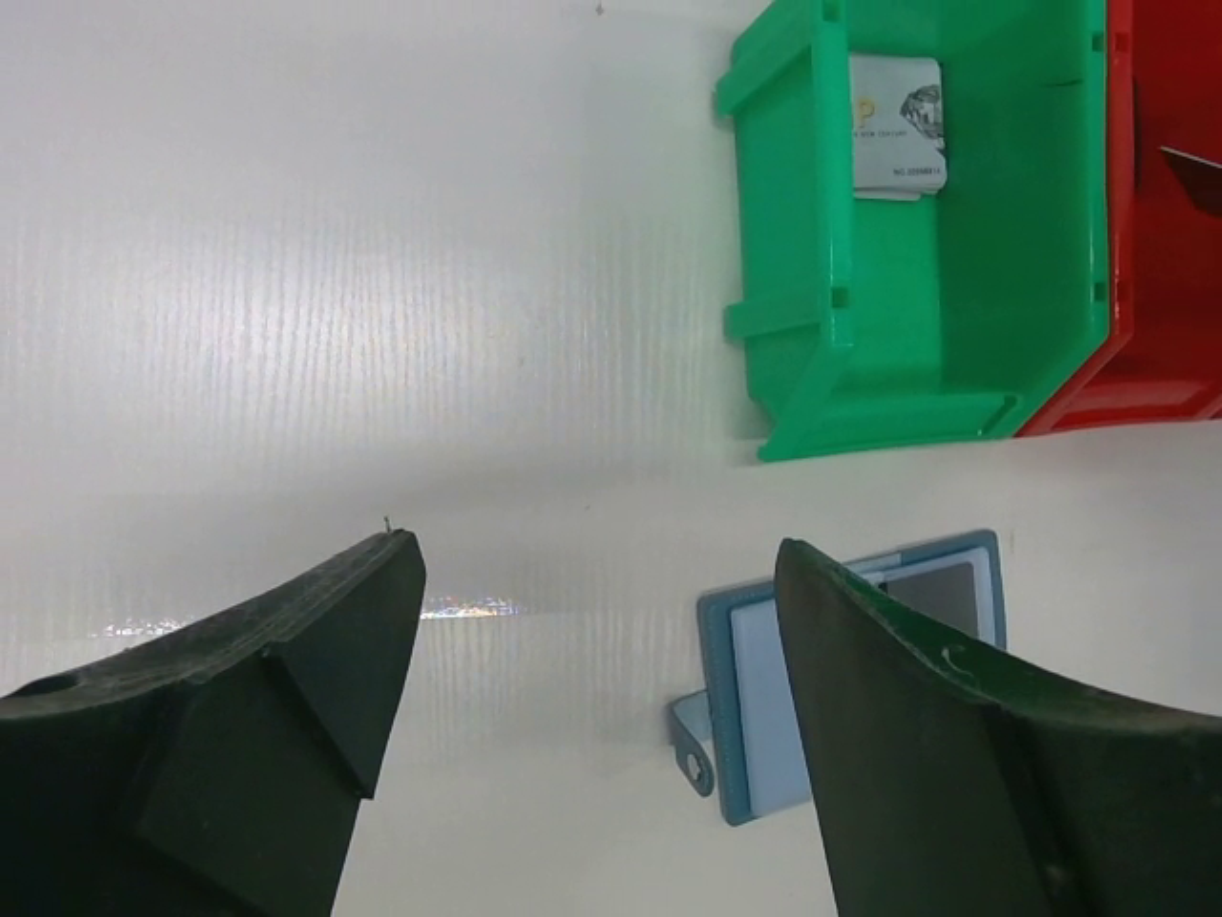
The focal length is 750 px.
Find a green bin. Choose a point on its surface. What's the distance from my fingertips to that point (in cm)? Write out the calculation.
Where the fingertips would meet: at (596, 547), depth: about 15.0 cm
Green bin: at (892, 323), depth: about 33.1 cm
Forward = object depth - fingertip depth = 33.1 - 15.0 = 18.1 cm
Right of the fingertips: about 12.6 cm
Down from the fingertips: about -7.9 cm
Total distance = sqrt(forward^2 + right^2 + down^2) = sqrt(18.1^2 + 12.6^2 + (-7.9)^2) = 23.4 cm
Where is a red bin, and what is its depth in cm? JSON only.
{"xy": [1156, 371], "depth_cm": 33.5}
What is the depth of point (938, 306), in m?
0.338
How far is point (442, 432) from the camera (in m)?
0.279
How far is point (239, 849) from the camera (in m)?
0.080
